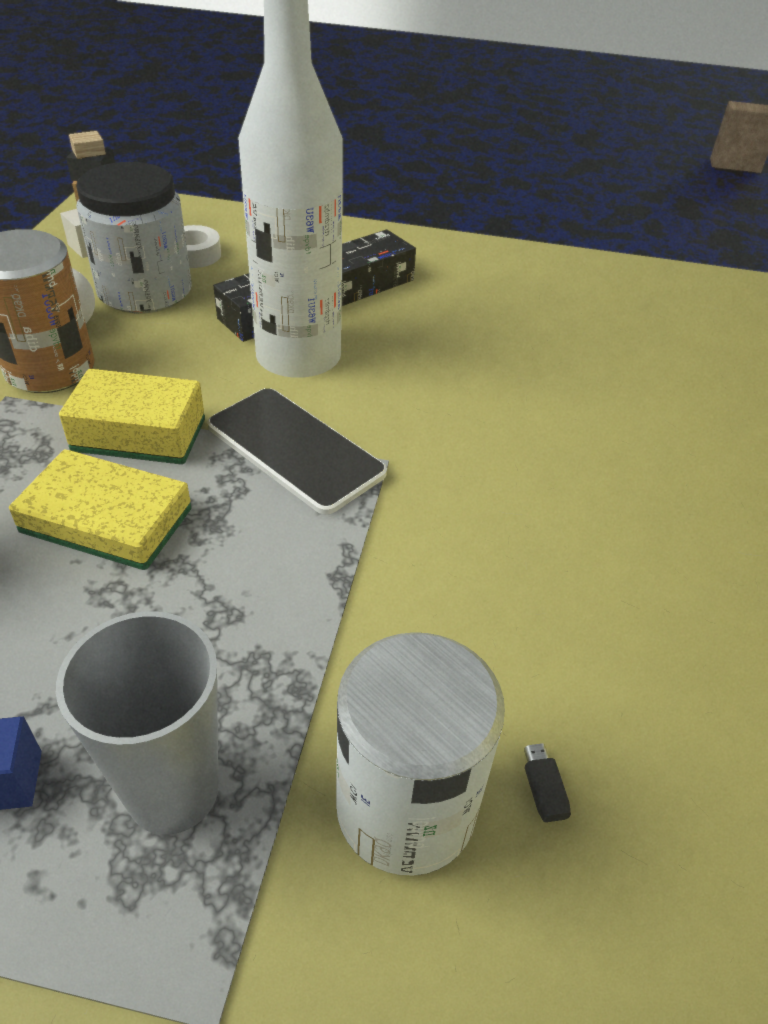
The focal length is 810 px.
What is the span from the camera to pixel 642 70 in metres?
4.080

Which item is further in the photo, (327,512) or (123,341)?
(123,341)

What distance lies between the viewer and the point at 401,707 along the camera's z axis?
1.154 ft

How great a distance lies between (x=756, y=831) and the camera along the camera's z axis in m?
0.434

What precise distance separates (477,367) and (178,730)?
0.475 meters

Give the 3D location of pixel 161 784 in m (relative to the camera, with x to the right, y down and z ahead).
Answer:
(-0.100, 0.123, 0.367)

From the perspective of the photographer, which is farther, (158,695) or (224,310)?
(224,310)

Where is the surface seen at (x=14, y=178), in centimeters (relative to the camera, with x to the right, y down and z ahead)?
(-131.5, -118.6, 289.4)

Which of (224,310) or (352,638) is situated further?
(224,310)

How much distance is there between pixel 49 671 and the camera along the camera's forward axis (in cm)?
48.1

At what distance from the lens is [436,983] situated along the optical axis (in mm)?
376

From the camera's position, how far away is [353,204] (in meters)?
2.866

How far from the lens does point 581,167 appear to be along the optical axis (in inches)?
125.39

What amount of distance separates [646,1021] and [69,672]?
303mm

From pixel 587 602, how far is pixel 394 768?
0.812 feet

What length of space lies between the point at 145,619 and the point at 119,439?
0.261 meters

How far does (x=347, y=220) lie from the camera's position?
36.04 inches
